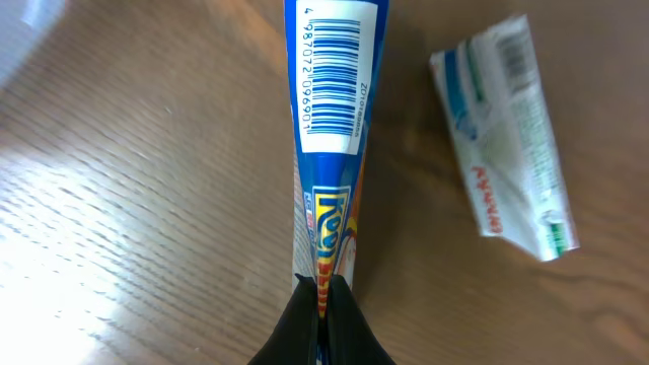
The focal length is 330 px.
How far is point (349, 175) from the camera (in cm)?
8.7
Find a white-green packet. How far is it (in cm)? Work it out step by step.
Position in the image: (504, 142)
Opposite edges: (457, 157), (552, 134)
Size in the image = sqrt((552 - 457)^2 + (157 - 134)^2) = 98 px
True size: about 5.0 cm
Distance from the camera = focal length * true size / size in the image = 330 * 5.0 / 98 = 16.8 cm
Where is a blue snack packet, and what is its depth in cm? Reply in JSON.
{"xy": [332, 132], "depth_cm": 8.6}
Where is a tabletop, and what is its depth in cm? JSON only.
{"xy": [152, 233], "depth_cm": 17.1}
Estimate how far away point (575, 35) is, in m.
0.22
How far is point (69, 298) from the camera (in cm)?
16.4
